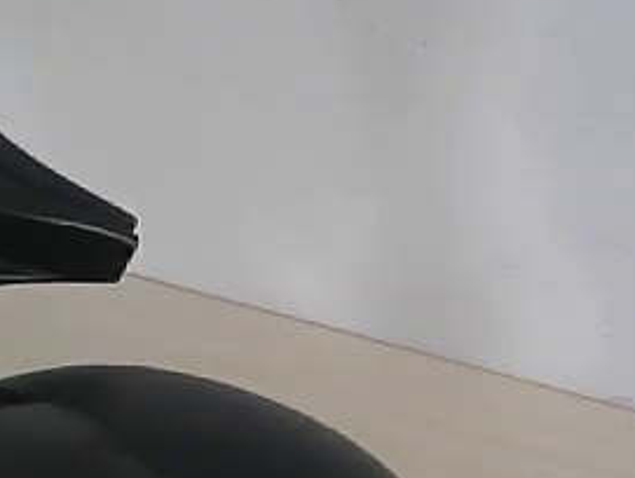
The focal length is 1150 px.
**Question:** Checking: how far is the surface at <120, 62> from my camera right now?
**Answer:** I'd estimate 30.2 inches.

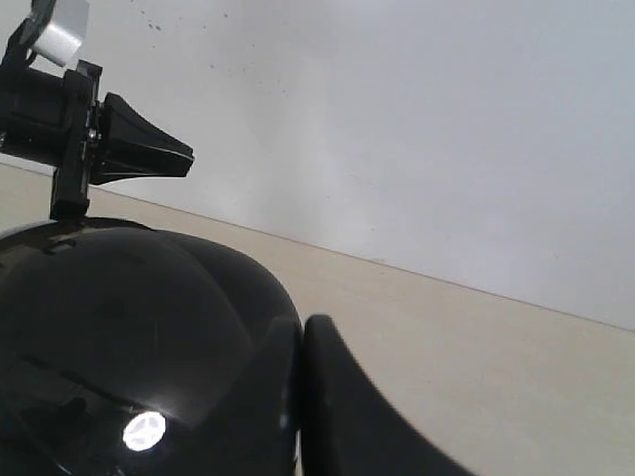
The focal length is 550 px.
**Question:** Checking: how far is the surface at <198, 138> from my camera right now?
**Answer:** I'd estimate 29.1 inches.

